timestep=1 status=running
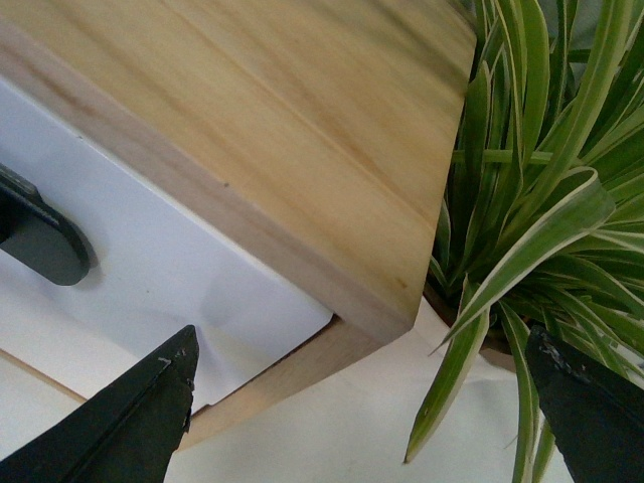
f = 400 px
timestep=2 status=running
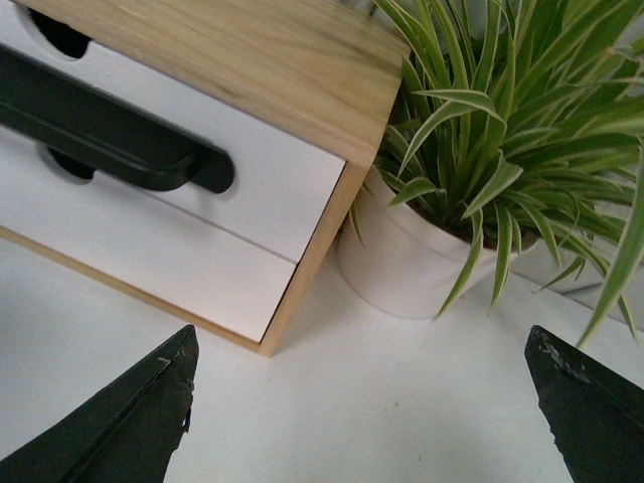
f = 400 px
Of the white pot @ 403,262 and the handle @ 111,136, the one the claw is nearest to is the handle.
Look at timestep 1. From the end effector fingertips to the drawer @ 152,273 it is 5 cm.
